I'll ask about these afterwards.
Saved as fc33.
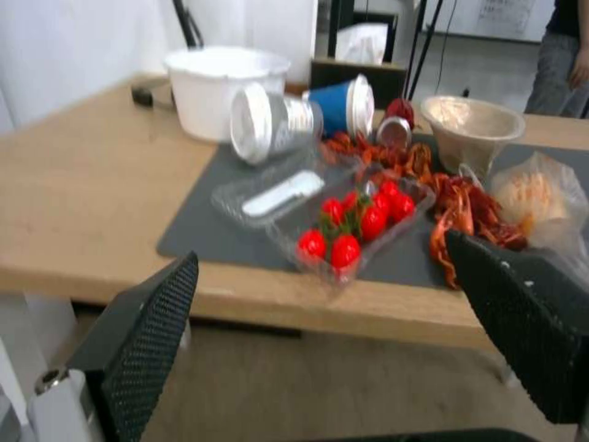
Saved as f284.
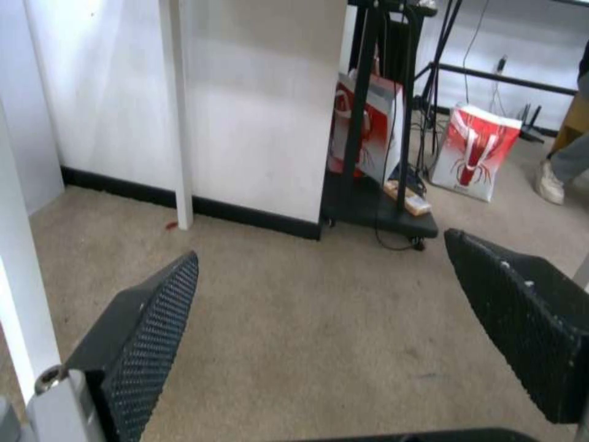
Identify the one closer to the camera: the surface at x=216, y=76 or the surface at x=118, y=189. The surface at x=216, y=76.
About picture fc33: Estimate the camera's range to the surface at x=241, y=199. Roughly 14.3 in.
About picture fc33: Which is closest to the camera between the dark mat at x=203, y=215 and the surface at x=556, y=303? The surface at x=556, y=303.
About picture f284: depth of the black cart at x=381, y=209 Roughly 43.1 in.
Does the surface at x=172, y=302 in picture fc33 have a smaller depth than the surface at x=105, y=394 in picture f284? No.
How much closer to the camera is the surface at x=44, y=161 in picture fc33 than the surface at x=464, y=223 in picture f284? 34.7 in.
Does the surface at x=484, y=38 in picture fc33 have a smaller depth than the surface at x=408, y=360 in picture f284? No.
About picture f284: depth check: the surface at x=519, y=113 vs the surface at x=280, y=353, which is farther The surface at x=519, y=113.
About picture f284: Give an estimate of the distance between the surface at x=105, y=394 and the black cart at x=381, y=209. Roughly 42.8 in.
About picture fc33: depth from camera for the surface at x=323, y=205 Roughly 12.9 in.
